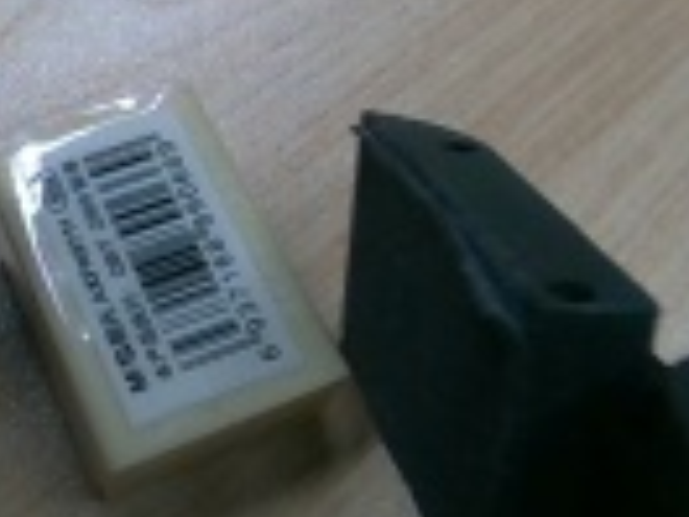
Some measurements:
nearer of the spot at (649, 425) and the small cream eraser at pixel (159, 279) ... the spot at (649, 425)
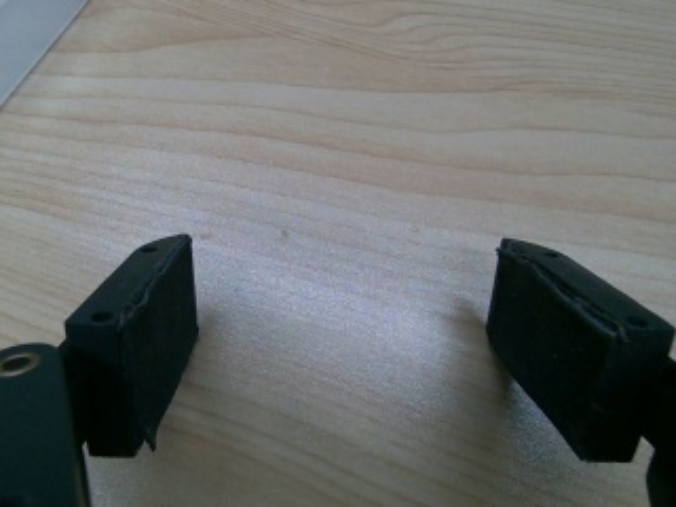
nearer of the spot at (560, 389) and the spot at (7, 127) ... the spot at (560, 389)
